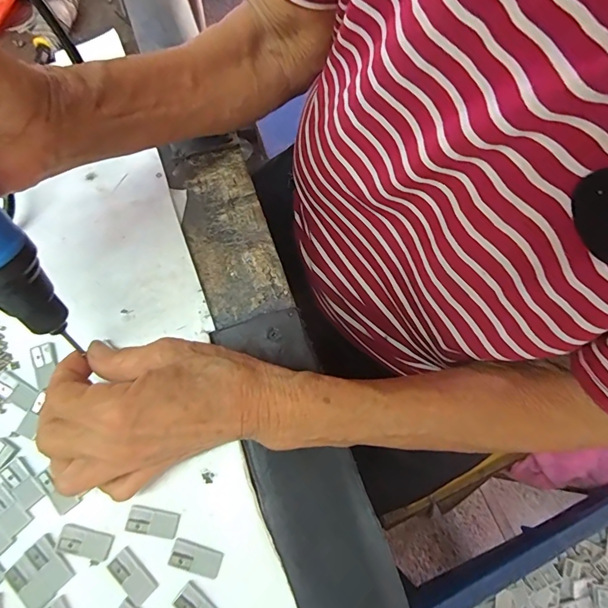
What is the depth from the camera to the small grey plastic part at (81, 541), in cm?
22.3
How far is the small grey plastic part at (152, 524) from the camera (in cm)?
22.8
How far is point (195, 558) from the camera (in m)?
0.222
